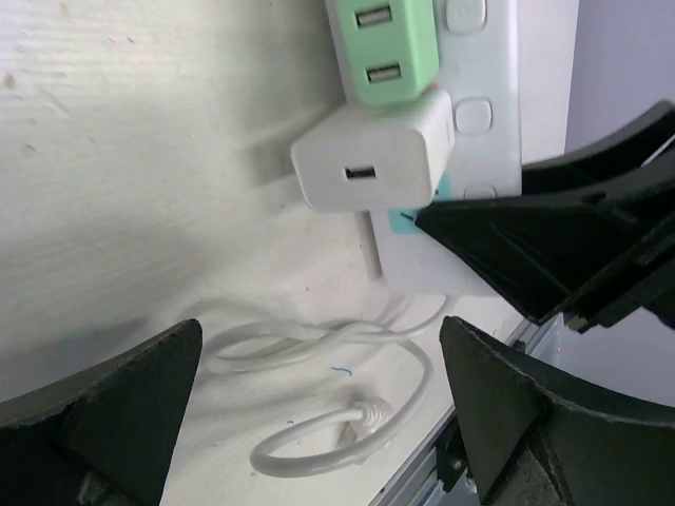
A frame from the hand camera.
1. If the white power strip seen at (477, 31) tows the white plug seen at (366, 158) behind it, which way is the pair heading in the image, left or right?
Right.
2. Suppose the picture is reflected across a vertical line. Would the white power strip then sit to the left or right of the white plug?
Left.
